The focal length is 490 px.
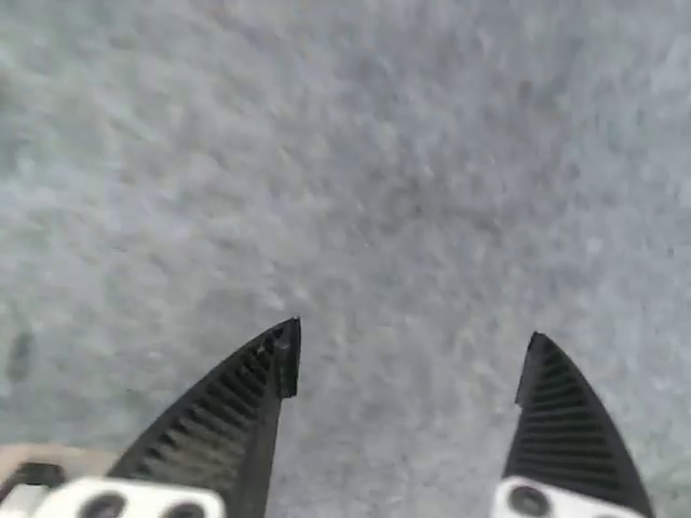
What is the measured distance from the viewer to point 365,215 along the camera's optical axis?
7.69 inches

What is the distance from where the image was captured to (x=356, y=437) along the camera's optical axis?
0.691 feet

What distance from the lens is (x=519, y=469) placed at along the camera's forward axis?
0.09m

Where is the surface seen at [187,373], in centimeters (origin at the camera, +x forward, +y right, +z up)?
(19.2, -6.6, -4.5)

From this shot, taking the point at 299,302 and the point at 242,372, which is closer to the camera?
the point at 242,372

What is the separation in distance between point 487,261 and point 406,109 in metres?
0.07

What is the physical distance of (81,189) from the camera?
0.18 meters

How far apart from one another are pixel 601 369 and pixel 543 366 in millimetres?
137

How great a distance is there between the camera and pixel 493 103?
0.649 feet

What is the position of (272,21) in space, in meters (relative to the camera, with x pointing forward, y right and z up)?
(0.179, -0.030, 0.088)

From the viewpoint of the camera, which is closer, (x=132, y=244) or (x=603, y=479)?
(x=603, y=479)

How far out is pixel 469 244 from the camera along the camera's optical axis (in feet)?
0.68

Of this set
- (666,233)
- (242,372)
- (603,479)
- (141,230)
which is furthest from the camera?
(666,233)

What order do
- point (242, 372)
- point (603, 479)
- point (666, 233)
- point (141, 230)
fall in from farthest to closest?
1. point (666, 233)
2. point (141, 230)
3. point (242, 372)
4. point (603, 479)

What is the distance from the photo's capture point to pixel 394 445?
21.5cm

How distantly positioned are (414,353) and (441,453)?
50 mm

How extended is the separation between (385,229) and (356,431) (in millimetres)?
88

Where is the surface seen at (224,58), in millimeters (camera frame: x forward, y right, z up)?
(178, -48, 73)

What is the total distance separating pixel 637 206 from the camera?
21.7 centimetres

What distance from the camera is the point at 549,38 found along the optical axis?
0.648ft

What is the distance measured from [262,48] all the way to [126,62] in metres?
0.05

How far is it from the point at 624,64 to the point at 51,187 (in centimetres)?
23.0
